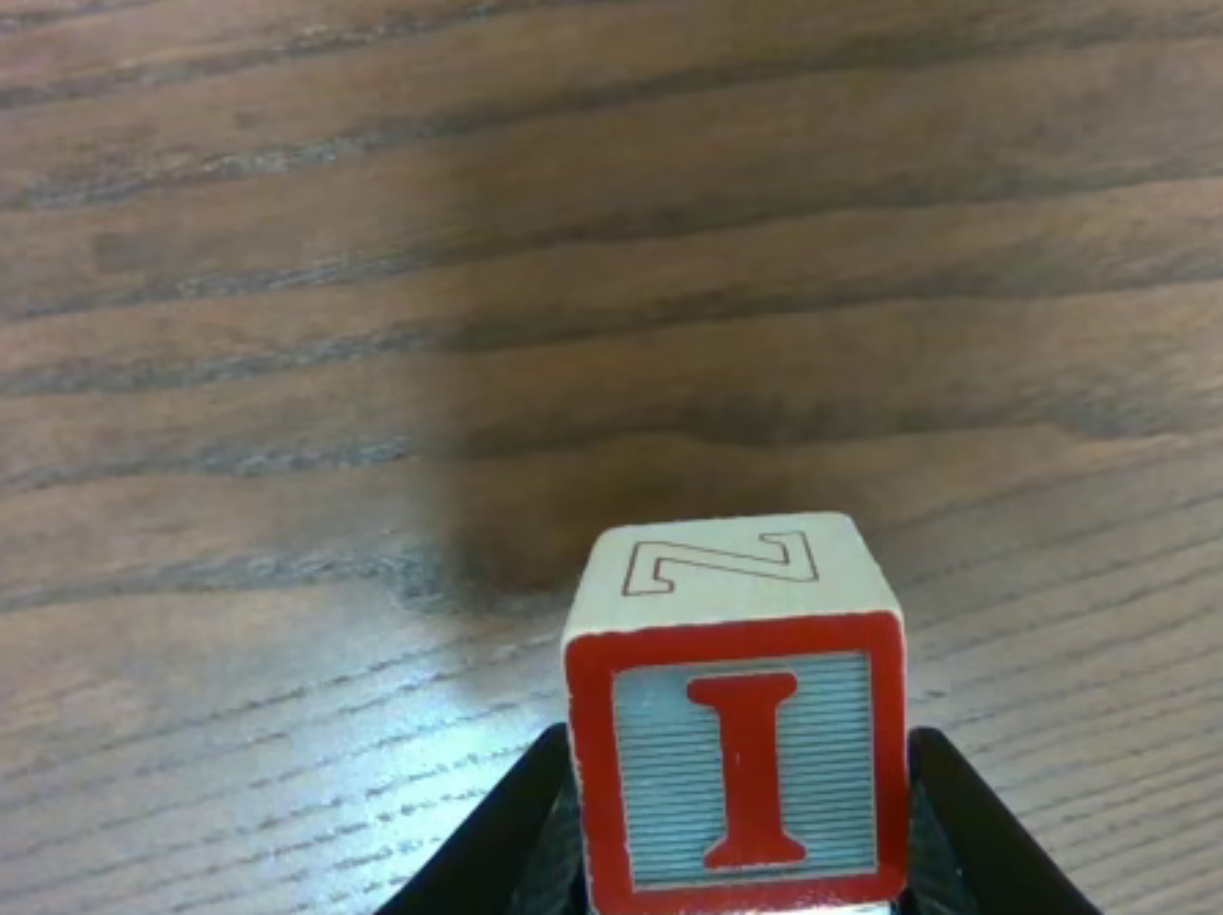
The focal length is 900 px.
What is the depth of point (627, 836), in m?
0.082
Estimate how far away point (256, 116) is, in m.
0.107
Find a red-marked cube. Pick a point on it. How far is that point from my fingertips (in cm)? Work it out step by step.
Where the fingertips would meet: pixel (729, 773), depth ≈ 9.5 cm
Red-marked cube: pixel (735, 625), depth ≈ 8.0 cm
Ahead = object depth - fingertip depth = 8.0 - 9.5 = -1.5 cm
Right of the fingertips ≈ 0.1 cm
Down from the fingertips ≈ -1.9 cm
Total distance = sqrt(ahead^2 + right^2 + down^2) = sqrt((-1.5)^2 + 0.1^2 + (-1.9)^2) = 2.4 cm
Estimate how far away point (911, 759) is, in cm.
8.4
